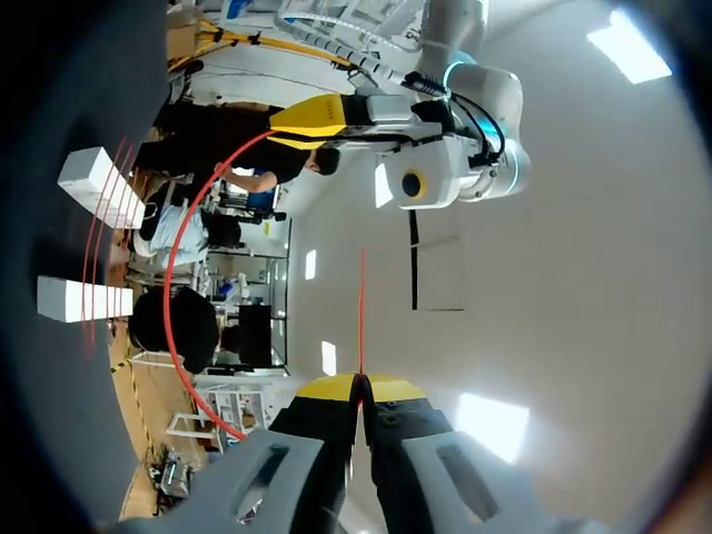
Q1. please estimate depth for the surface at 478,402
In m, please.
A1. 1.32 metres

Q2. Let me know the depth of the surface at 286,197. In m, please.
A2. 4.75 metres

Q3. dist the surface at 557,240 to the surface at 478,402 (m)?
A3. 1.19 metres

Q4. What's the depth to the surface at 357,274 (m)?
A4. 3.10 metres

Q5. The surface at 286,197 to the surface at 333,308, how far (m)?
A5. 2.71 metres

Q6. How far is the surface at 434,249 from me, looking through this camera (m)?
A6. 1.95 metres

Q7. What's the camera depth reading for the surface at 429,200 (m)?
A7. 0.19 metres

